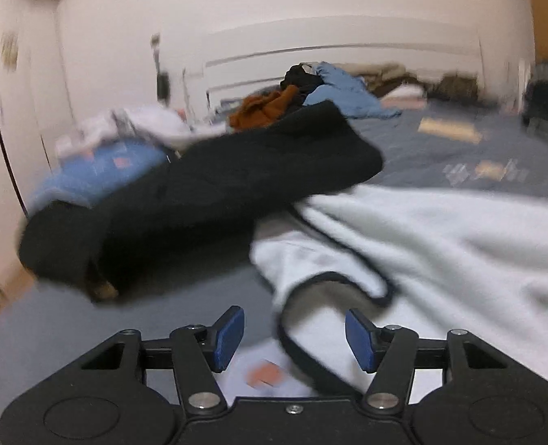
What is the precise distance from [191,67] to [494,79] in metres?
1.903

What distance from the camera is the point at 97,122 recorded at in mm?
862

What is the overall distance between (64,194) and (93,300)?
52.2cm

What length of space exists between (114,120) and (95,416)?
1.048 m

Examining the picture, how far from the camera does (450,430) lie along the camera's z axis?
0.135 feet

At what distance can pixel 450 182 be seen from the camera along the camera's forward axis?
44.1 cm

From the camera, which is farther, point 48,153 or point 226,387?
point 48,153

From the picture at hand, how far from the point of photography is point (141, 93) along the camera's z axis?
5.609 ft

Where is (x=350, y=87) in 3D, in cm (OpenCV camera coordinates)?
(27.8, -50.8, 103.3)

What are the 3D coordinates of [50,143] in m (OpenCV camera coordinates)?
(-1.473, -0.536, 1.544)

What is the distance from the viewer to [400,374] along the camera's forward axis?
66 mm

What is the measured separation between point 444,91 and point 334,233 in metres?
1.383

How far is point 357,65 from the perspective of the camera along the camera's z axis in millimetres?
1287

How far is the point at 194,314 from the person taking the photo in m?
0.263

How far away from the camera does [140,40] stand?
5.035 ft

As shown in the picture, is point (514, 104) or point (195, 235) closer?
point (195, 235)
